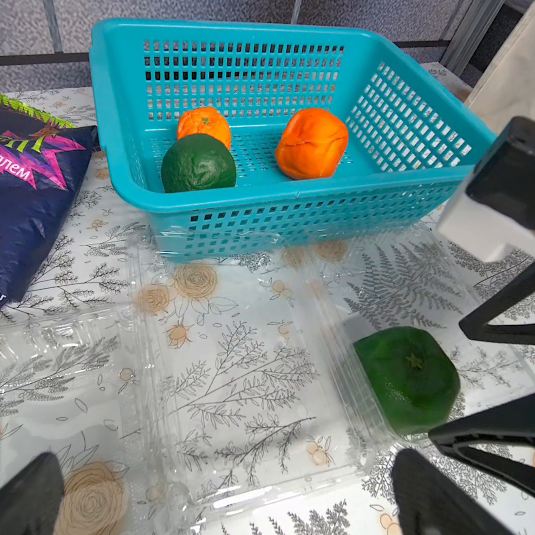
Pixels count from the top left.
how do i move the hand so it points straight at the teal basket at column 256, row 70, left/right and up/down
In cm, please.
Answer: right: 4.0 centimetres; up: 10.5 centimetres
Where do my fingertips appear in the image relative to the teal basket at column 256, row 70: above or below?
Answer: below
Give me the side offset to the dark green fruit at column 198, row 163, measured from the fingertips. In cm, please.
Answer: left: 2.0 centimetres
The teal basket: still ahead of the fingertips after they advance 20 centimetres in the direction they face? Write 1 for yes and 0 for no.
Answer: 1
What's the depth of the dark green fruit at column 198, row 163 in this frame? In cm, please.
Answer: 29.4 centimetres
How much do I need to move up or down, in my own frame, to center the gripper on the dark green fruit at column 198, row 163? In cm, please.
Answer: up: 3.4 centimetres
